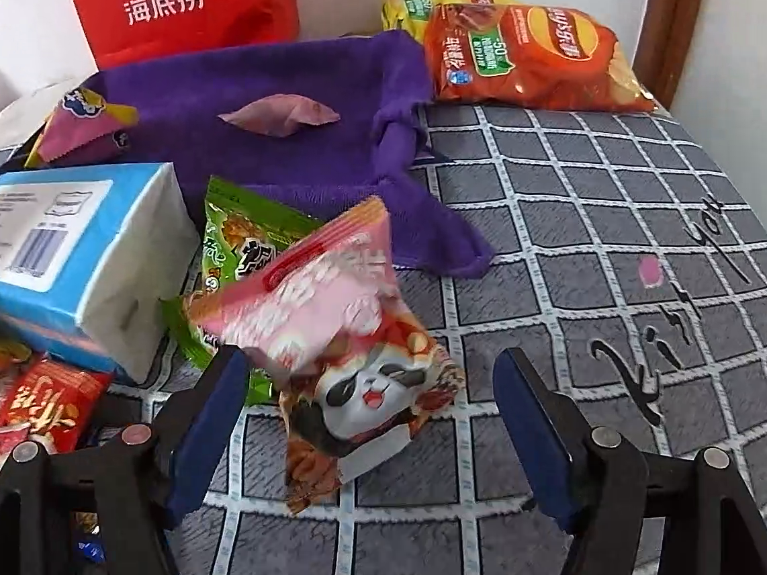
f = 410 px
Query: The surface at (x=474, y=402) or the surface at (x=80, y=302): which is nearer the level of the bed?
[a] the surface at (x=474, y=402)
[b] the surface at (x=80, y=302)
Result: a
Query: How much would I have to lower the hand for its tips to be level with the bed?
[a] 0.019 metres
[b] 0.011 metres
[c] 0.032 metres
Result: c
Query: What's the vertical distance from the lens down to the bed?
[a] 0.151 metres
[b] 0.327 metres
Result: a
